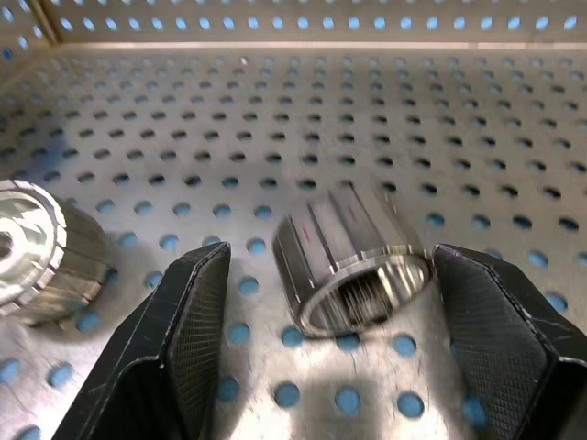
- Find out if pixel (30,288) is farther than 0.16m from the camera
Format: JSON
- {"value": false}
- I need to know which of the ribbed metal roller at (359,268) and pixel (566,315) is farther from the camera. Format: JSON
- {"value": "pixel (566,315)"}
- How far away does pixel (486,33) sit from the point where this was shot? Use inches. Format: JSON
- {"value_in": 7.8}
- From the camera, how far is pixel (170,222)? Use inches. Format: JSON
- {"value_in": 4.9}
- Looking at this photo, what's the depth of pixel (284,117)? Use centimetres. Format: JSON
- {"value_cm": 16.6}
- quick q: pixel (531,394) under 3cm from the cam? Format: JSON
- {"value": false}
